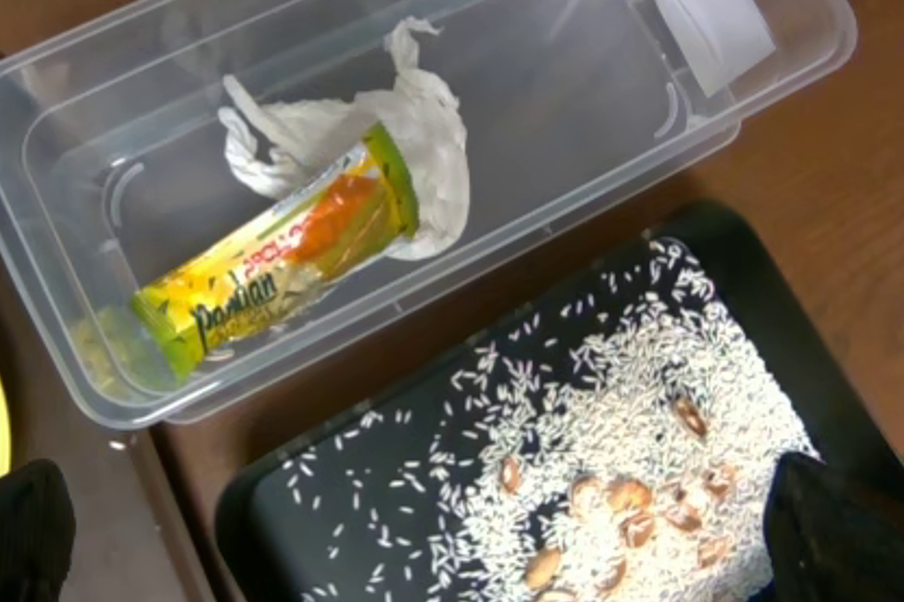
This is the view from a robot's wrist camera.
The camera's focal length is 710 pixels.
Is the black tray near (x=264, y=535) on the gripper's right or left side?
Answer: To center on the black tray near (x=264, y=535), the arm must translate left.
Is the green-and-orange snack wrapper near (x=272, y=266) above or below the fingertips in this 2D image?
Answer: In the 2D image, the green-and-orange snack wrapper near (x=272, y=266) is above the fingertips.
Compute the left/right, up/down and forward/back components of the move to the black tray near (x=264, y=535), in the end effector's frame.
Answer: The TCP reaches the black tray near (x=264, y=535) after a tool-frame translation of 6.4 cm left, 17.1 cm down and 16.4 cm forward.
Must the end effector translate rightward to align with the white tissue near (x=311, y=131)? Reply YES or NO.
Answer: NO
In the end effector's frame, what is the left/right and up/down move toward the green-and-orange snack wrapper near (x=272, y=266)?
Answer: The sideways and vertical offset from the gripper's axis to the green-and-orange snack wrapper near (x=272, y=266) is 5.9 cm left and 5.8 cm down.
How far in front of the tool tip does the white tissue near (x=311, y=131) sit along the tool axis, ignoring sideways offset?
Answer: Moving straight along its axis, the tool tip reaches the level of the white tissue near (x=311, y=131) after 24.2 cm.
